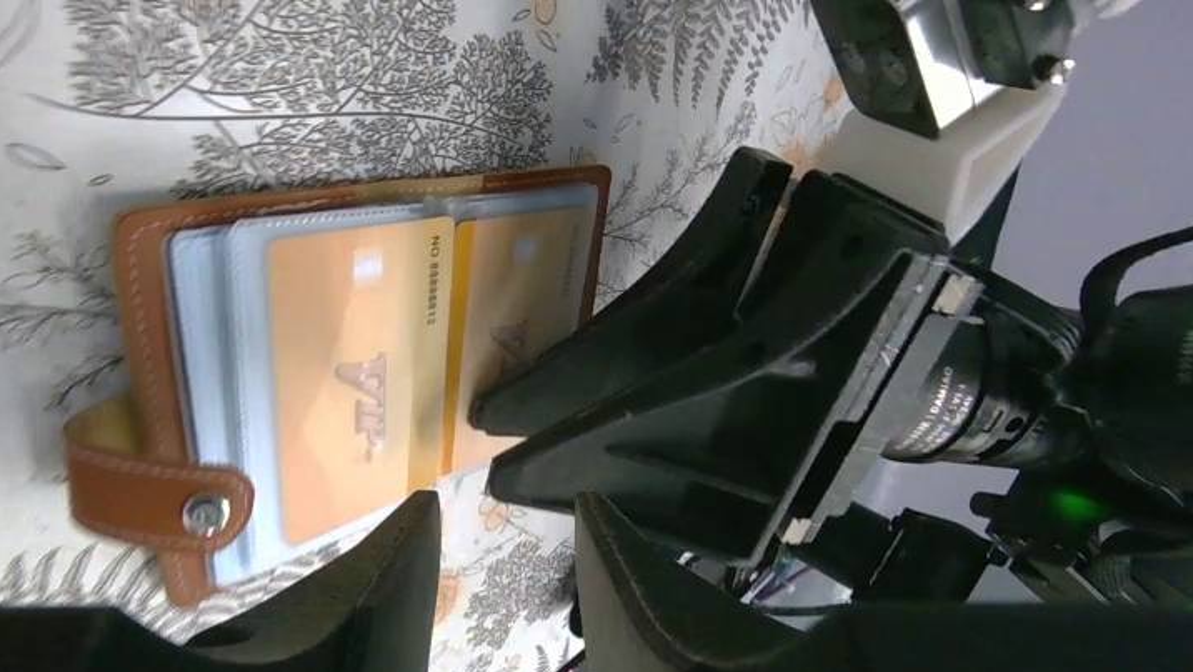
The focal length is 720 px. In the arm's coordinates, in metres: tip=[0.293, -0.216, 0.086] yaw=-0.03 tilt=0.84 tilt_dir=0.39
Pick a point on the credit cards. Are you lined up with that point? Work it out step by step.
Credit cards: at (350, 401)
Where the gripper would land, going straight down: (337, 387)
Error right in the image ≈ 0.003 m
Error up in the image ≈ -0.006 m
Image right, in the arm's axes = (cos(yaw), sin(yaw)) = (cos(-0.03), sin(-0.03)) = (1.000, -0.030)
Image up, in the arm's axes = (-sin(yaw), cos(yaw)) = (0.030, 1.000)
Move = error right × image right + error up × image up = 0.003 × (1.000, -0.030) + (-0.006) × (0.030, 1.000) = (0.003, -0.006) m
New position = tip + move = (0.293, -0.216) + (0.003, -0.006) = (0.296, -0.222) m
Distance to move = √(0.003² + (-0.006)²) = 0.007 m
Lined up (within 0.02 m)? 0.007 < 0.02, so yes
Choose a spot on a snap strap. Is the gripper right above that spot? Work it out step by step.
Snap strap: at (159, 491)
Where the gripper would land, going straight down: (337, 387)
Error right in the image ≈ -0.051 m
Error up in the image ≈ 0.000 m
Image right, in the arm's axes = (cos(yaw), sin(yaw)) = (cos(-0.03), sin(-0.03)) = (1.000, -0.030)
Image up, in the arm's axes = (-sin(yaw), cos(yaw)) = (0.030, 1.000)
Move = error right × image right + error up × image up = -0.051 × (1.000, -0.030) + 0.000 × (0.030, 1.000) = (-0.051, 0.002) m
New position = tip + move = (0.293, -0.216) + (-0.051, 0.002) = (0.242, -0.214) m
Distance to move = √((-0.051)² + 0.002²) = 0.051 m
Lined up (within 0.02 m)? 0.051 ≥ 0.02, so no
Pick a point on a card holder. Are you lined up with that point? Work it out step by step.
Card holder: at (154, 317)
Where the gripper would land, going straight down: (337, 387)
Error right in the image ≈ -0.038 m
Error up in the image ≈ 0.031 m
Image right, in the arm's axes = (cos(yaw), sin(yaw)) = (cos(-0.03), sin(-0.03)) = (1.000, -0.030)
Image up, in the arm's axes = (-sin(yaw), cos(yaw)) = (0.030, 1.000)
Move = error right × image right + error up × image up = -0.038 × (1.000, -0.030) + 0.031 × (0.030, 1.000) = (-0.037, 0.032) m
New position = tip + move = (0.293, -0.216) + (-0.037, 0.032) = (0.256, -0.184) m
Distance to move = √((-0.037)² + 0.032²) = 0.049 m
Lined up (within 0.02 m)? 0.049 ≥ 0.02, so no
